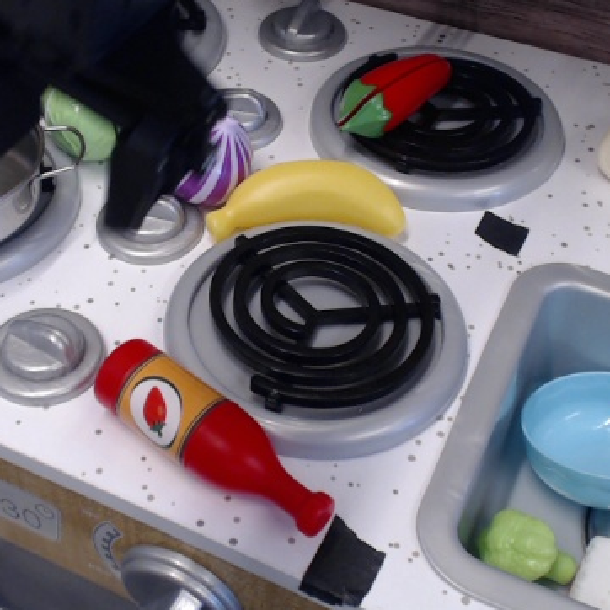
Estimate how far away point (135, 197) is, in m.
0.31
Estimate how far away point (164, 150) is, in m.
0.30
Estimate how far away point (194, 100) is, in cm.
28.6
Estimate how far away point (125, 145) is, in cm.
29.9
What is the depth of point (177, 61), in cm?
29.4
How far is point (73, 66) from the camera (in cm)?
31.2
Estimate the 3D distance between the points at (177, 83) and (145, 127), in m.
0.02
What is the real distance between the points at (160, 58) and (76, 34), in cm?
2.5
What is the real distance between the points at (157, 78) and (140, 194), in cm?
3.9
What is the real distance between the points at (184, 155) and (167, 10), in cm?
4.4
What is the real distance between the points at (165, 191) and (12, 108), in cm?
6.0
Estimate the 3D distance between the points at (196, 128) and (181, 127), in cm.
0.7
